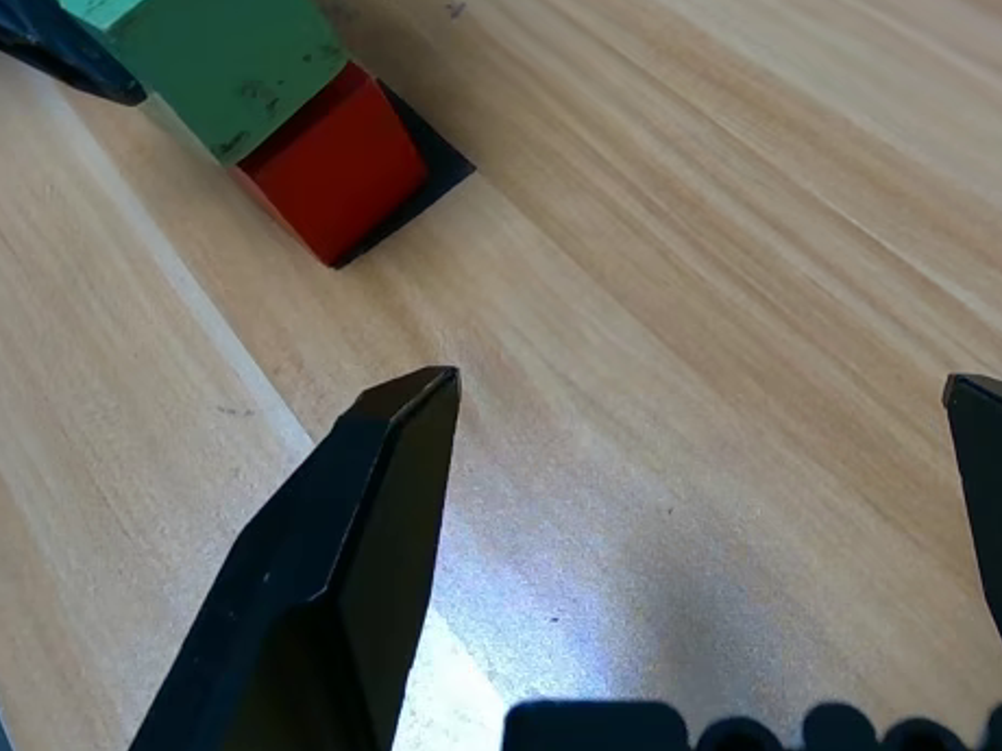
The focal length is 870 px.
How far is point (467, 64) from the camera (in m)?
0.28
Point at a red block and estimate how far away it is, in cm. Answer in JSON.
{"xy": [334, 164], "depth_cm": 22.4}
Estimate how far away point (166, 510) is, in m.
0.22
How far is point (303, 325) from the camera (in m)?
0.24
